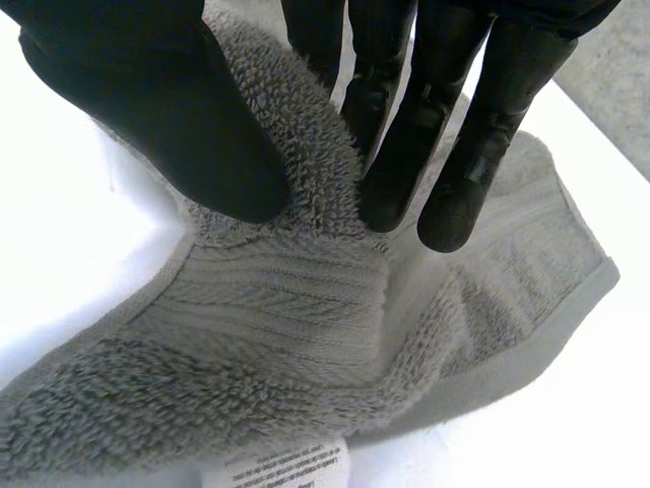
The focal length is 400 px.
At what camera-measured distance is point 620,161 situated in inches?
20.70

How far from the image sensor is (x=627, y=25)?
50.4cm

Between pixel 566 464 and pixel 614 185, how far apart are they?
356 millimetres

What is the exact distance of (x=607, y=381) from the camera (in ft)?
1.14

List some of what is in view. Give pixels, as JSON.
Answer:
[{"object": "white label", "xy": [289, 471]}]

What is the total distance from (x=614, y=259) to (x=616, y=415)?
0.556 feet

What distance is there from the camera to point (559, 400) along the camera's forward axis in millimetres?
323

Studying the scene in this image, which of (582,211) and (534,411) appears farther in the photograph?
(582,211)

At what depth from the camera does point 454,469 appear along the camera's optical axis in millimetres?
271

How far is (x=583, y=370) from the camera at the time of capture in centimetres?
34.4

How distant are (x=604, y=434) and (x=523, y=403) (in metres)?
0.08

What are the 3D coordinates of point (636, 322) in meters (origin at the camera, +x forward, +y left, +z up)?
(0.392, -0.311, -0.081)

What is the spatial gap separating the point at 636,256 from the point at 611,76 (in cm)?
25.5

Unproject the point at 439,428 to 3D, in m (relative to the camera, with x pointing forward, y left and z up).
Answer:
(0.281, -0.083, -0.132)

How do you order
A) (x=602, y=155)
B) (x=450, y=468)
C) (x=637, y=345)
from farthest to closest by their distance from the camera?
(x=602, y=155) > (x=637, y=345) > (x=450, y=468)

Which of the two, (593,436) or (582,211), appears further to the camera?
(582,211)

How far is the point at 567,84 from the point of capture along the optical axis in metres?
0.57

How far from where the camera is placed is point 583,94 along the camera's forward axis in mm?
556
